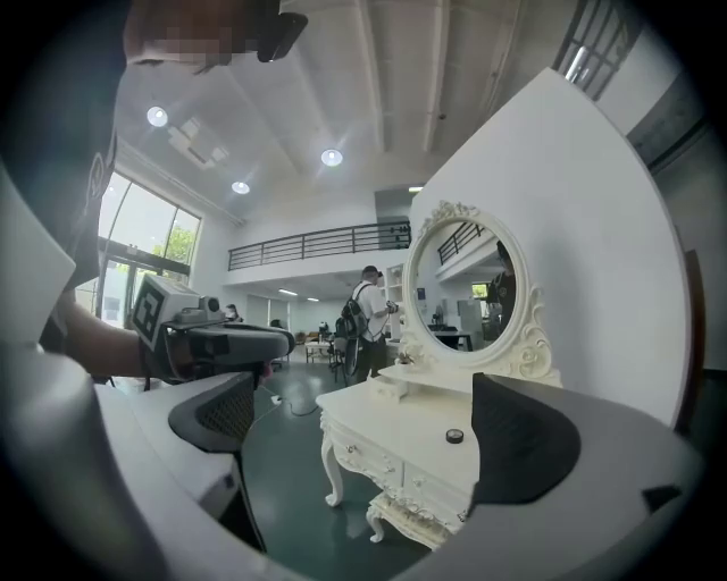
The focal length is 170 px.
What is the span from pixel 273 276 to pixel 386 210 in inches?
125.80

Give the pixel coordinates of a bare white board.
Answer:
[590, 226]

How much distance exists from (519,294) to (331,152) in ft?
12.545

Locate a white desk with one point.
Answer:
[386, 427]

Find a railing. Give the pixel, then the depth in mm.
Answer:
(318,245), 3881 mm

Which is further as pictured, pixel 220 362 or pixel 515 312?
pixel 515 312

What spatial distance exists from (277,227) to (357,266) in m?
2.424

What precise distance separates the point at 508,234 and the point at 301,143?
3984 mm

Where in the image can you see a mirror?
(461, 284)

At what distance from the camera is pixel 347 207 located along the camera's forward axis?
3918mm

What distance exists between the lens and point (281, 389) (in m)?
2.359

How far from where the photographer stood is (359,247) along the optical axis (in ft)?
12.462

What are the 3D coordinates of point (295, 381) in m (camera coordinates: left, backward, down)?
(1.199, -2.715, 1.583)

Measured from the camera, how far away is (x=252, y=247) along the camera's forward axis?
13.398ft

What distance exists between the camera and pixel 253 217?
13.927 feet

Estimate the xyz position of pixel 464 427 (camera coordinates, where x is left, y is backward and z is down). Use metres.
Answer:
(-0.295, -0.386, 0.399)

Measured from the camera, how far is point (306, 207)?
404.1 cm

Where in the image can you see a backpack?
[351, 316]

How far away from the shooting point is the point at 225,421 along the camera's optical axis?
0.203 feet

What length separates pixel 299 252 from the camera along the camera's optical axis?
3.915 m

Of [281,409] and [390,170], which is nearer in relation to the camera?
[281,409]

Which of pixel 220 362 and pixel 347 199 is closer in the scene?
pixel 220 362
